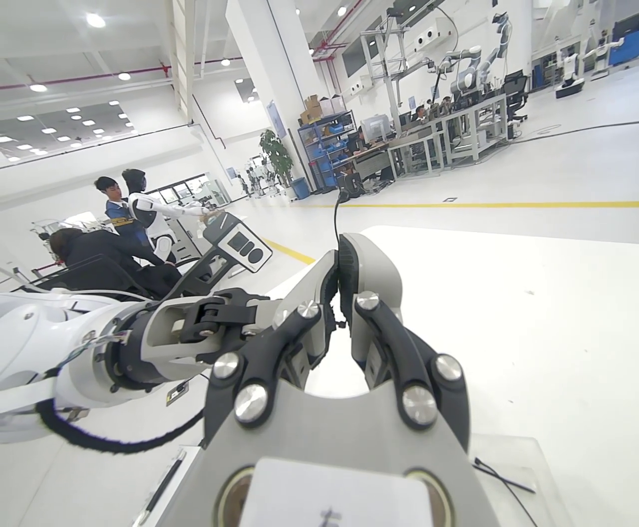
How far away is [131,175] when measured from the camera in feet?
7.353

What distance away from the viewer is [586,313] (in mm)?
289

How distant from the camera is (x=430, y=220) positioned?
236.5 cm

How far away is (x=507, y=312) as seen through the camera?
0.330 meters

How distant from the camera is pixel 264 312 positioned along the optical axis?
14.6cm

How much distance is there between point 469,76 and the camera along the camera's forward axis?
12.398 ft

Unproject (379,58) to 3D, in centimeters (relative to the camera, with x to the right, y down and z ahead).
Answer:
(93.5, -434.5, 513.4)

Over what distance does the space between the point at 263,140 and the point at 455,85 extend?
420.9cm

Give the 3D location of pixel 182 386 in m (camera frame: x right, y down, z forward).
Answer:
(-0.951, 0.854, 1.361)

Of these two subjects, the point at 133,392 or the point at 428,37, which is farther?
the point at 428,37

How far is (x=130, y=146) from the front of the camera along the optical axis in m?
5.766

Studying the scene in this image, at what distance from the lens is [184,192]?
20.294ft

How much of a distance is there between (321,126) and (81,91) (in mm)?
5842

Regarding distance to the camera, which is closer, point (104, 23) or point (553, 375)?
point (553, 375)

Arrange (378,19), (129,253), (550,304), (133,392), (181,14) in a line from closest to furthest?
(133,392) → (550,304) → (129,253) → (181,14) → (378,19)

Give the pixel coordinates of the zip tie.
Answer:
(335, 211)

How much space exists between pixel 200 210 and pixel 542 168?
3932mm

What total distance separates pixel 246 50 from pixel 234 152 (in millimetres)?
2899
